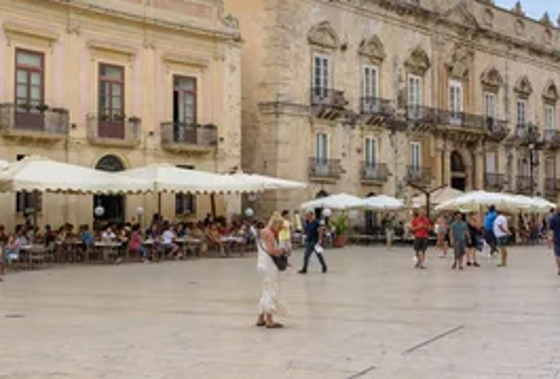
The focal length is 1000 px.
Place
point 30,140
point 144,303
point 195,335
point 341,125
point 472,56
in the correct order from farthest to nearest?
point 472,56 > point 341,125 > point 30,140 > point 144,303 > point 195,335

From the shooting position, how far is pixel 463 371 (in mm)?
8242

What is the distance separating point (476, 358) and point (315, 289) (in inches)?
300

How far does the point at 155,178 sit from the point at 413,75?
21.1m

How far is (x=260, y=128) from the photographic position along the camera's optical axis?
35093 mm

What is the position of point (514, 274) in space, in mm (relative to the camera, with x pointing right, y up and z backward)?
(4720, -1677, -20953)

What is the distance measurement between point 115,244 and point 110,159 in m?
5.23

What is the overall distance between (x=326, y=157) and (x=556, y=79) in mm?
21588

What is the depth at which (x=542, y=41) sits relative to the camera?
5274cm

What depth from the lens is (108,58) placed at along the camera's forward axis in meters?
28.4

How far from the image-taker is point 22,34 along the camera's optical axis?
25.9 metres

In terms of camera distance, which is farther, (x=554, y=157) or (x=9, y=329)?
(x=554, y=157)

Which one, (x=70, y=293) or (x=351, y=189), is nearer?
(x=70, y=293)

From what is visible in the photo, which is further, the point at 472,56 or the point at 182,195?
the point at 472,56

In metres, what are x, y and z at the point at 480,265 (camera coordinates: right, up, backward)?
(4.69, -1.75, -24.25)

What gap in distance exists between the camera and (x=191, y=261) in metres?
25.2

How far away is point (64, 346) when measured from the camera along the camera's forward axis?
9.60 metres

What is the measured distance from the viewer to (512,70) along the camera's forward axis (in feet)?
164

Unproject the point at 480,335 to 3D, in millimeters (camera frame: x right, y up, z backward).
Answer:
(2013, -1456, -10489)

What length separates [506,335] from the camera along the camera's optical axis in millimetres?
10503

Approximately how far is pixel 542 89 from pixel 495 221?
98.0 ft

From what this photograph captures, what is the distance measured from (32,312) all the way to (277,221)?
11.5 feet

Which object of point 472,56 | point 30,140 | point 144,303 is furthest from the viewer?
point 472,56
